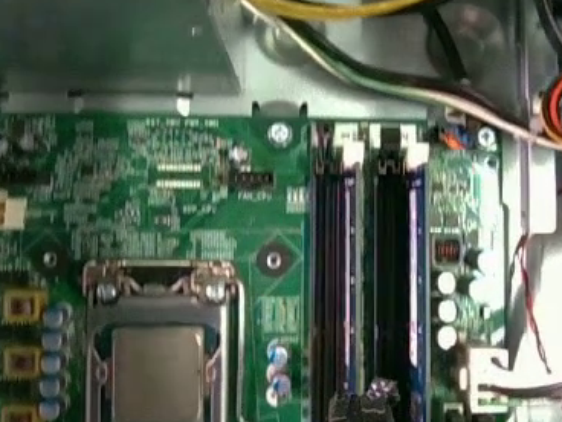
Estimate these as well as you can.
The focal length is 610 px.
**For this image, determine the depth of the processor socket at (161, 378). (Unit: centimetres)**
20.3

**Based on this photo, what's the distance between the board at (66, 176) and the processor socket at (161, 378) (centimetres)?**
7.5

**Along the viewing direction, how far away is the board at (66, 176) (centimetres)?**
21.0

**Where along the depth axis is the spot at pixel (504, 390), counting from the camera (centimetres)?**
17.7

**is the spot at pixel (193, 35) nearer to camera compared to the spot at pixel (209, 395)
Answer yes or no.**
yes

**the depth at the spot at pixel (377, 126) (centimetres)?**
20.8

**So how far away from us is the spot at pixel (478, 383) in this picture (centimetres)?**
18.5

